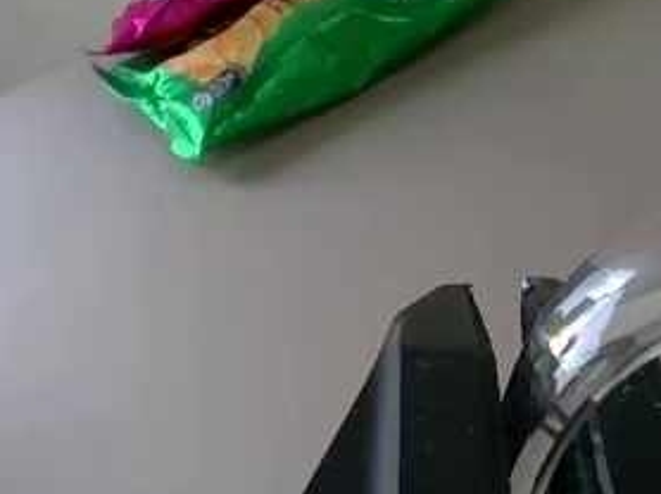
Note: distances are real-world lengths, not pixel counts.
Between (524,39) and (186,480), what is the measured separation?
9.45 inches

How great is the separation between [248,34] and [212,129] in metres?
0.052

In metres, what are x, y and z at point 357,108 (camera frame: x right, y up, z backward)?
(0.011, 0.056, -0.378)

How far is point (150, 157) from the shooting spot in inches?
15.44

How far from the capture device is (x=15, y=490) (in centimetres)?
25.1

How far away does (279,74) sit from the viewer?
37.0 centimetres

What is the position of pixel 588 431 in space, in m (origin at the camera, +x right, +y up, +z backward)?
(0.019, -0.014, -0.069)

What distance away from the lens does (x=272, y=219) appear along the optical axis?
0.326 meters

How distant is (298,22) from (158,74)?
0.068m

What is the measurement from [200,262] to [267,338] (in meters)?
0.056

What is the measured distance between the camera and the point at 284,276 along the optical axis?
295 millimetres

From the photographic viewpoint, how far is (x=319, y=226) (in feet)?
1.030

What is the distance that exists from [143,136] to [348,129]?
0.099m

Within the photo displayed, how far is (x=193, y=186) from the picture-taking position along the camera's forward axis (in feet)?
1.184

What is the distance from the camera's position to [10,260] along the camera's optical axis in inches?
14.06

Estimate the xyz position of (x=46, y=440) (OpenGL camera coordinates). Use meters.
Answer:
(-0.077, -0.053, -0.264)

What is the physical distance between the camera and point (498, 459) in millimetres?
66
